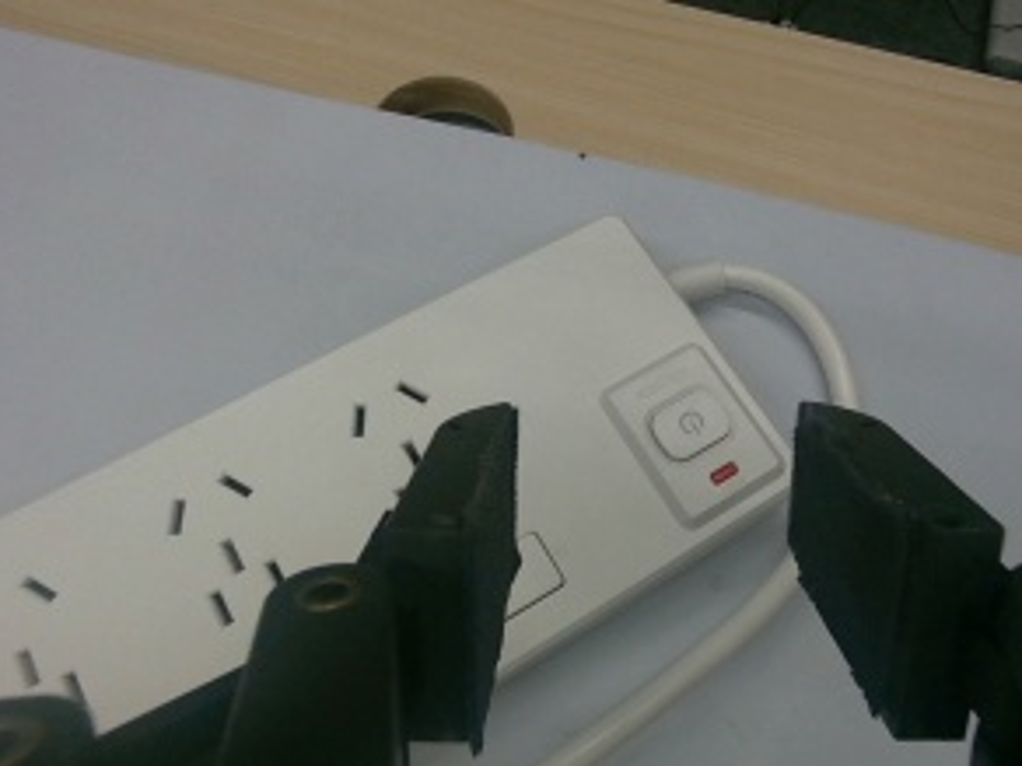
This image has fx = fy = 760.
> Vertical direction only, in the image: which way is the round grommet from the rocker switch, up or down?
Up.
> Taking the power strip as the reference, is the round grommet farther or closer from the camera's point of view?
Farther.
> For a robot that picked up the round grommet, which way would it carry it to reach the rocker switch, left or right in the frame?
Right.
